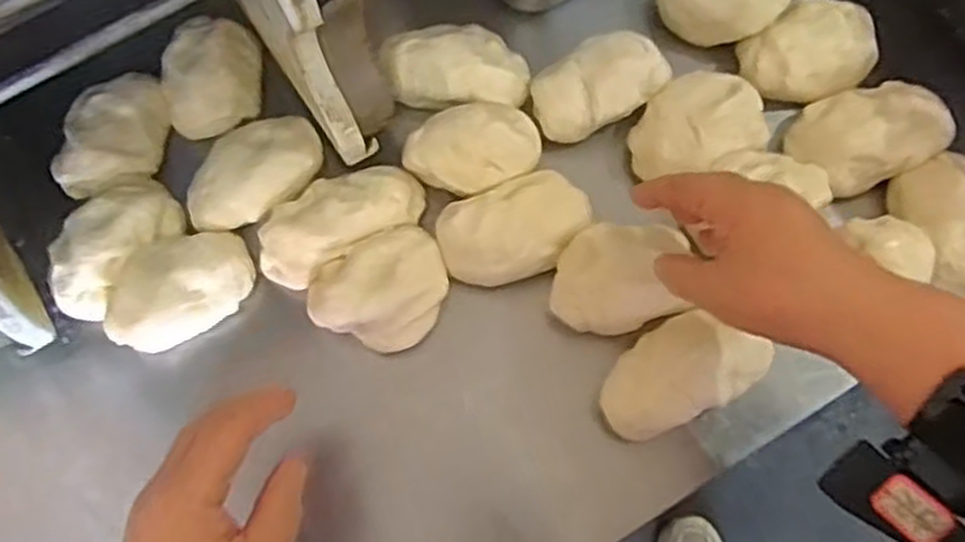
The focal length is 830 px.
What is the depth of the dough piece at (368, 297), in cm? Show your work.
Edges: (307, 289), (448, 289)
True span ≈ 8.4 cm
Span in the image = 448 − 307 = 141 px
Distance from the camera = focal length × true span ÷ span in the image = 830 × 8.4 ÷ 141 = 49.4 cm
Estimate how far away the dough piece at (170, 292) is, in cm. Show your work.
Edges: (102, 325), (248, 252)
True span ≈ 9.9 cm
Span in the image = √((248 − 102)² + (325 − 252)²) = 163 px
Distance from the camera = focal length × true span ÷ span in the image = 830 × 9.9 ÷ 163 = 50.4 cm
